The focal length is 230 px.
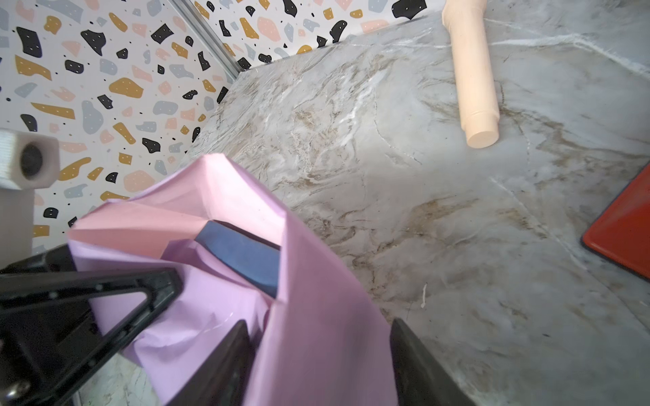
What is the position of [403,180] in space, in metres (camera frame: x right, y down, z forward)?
(0.092, -0.020, 0.251)

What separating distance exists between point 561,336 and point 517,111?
0.188 metres

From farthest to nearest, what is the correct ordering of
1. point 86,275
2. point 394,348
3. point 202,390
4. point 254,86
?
point 254,86
point 86,275
point 394,348
point 202,390

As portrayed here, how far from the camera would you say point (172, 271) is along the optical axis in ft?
0.414

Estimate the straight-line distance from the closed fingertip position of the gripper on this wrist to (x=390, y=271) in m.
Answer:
0.136

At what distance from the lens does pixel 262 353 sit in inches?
2.96

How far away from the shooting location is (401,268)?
209 mm

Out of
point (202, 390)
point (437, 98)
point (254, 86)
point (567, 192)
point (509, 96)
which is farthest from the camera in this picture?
point (254, 86)

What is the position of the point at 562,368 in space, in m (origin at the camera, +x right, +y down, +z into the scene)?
(0.147, 0.095, 0.138)

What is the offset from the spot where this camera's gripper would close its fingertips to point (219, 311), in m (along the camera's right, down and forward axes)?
(-0.052, 0.005, 0.026)

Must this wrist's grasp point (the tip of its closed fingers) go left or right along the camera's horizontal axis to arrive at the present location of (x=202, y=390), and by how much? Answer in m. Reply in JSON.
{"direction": "left", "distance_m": 0.030}

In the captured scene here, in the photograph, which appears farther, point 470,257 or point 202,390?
point 470,257

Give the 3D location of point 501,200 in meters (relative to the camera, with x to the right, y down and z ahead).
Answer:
(0.156, 0.000, 0.196)

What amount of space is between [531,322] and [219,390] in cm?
19.4

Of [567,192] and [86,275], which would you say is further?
[567,192]

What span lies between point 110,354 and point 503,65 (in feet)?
1.334

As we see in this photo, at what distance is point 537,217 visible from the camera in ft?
0.585

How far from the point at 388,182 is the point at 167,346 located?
0.230 meters

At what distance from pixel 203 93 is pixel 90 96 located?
25.0 cm

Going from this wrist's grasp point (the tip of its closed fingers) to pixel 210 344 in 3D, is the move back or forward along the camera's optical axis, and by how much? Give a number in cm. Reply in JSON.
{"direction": "forward", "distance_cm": 2.6}

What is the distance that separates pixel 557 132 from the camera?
0.200m

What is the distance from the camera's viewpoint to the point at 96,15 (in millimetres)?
489

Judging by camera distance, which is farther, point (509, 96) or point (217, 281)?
point (509, 96)

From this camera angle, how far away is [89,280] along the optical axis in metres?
0.110

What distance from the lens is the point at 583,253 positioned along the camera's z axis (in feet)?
0.514

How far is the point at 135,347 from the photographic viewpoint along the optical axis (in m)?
0.134

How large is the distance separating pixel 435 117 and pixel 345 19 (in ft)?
1.119
